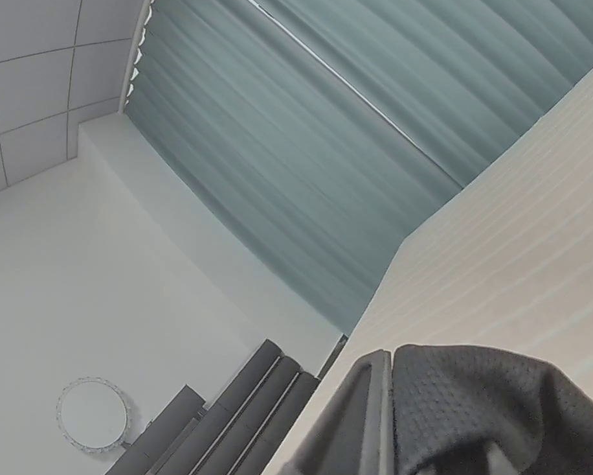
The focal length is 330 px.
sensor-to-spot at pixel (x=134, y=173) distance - 2.77 meters
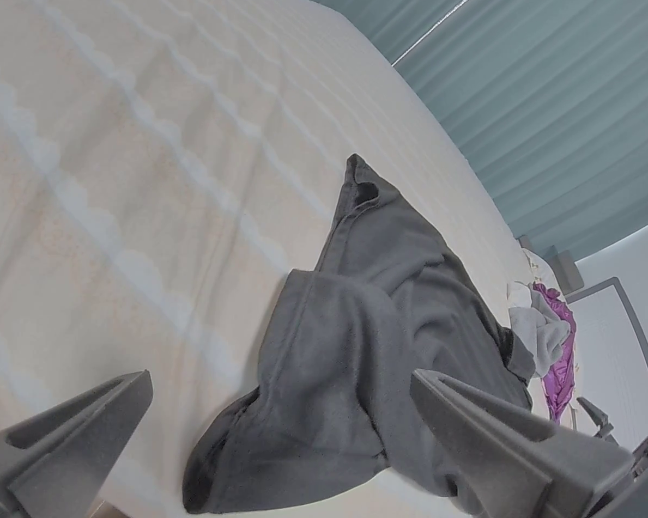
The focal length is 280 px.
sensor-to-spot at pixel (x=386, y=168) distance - 0.40 meters
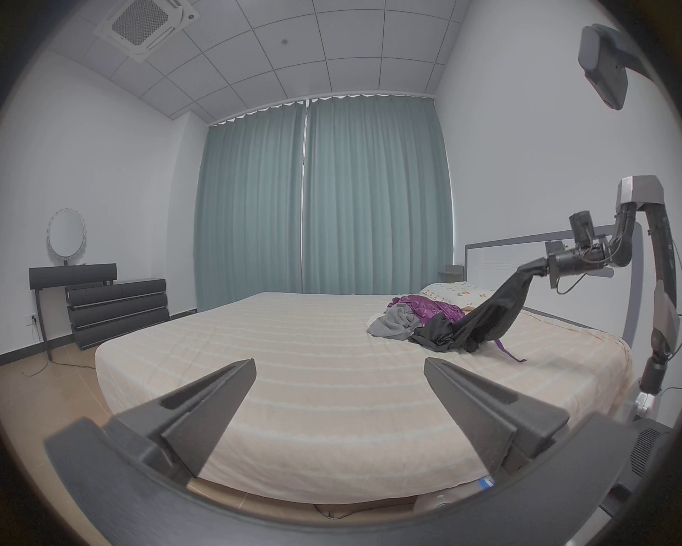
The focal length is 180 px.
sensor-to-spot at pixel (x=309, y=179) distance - 1.95 meters
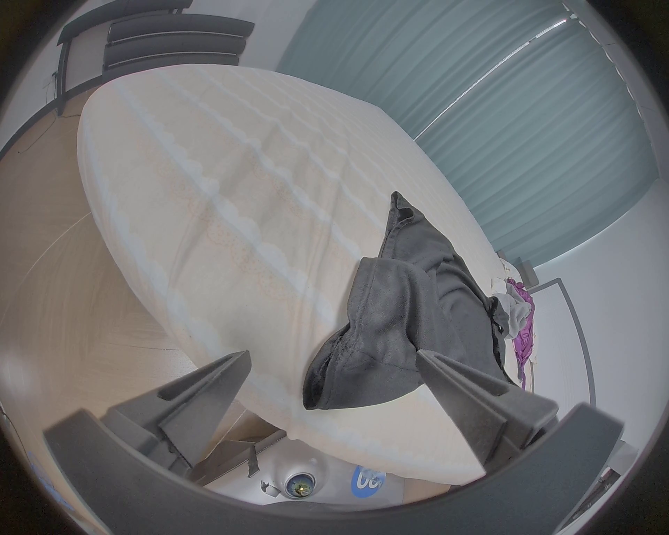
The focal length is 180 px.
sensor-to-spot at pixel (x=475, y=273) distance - 0.46 meters
